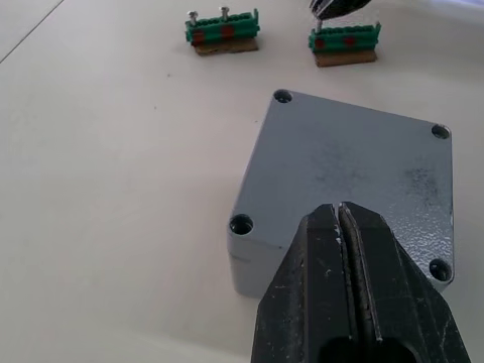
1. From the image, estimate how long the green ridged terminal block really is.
4.4cm
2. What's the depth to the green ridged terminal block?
24.2cm
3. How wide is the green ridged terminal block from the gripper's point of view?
1.5cm
